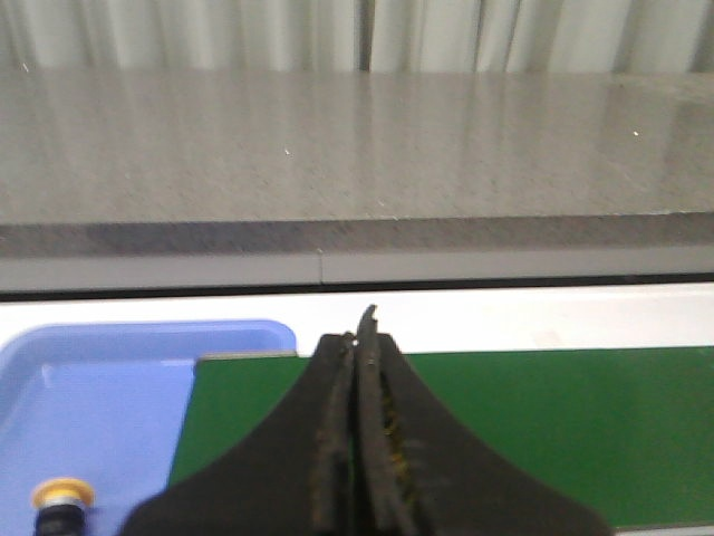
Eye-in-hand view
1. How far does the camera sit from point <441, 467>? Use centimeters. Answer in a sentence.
The camera sees point <441, 467> at a depth of 6.8 cm.
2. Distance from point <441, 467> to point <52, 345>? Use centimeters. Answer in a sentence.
distance from point <52, 345> to point <441, 467> is roughly 52.6 cm
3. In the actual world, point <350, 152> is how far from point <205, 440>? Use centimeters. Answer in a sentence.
distance from point <350, 152> to point <205, 440> is roughly 46.2 cm
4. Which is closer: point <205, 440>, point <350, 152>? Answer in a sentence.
In the depth comparison of point <205, 440> and point <350, 152>, the closer one is point <205, 440>.
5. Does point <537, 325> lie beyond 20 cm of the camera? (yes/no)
Yes
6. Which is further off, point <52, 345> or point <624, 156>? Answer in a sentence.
Checking point <52, 345> against point <624, 156>, the farther from the camera turns out to be point <624, 156>.
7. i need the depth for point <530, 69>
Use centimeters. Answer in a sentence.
Measured from the camera, point <530, 69> is 114.8 cm away.
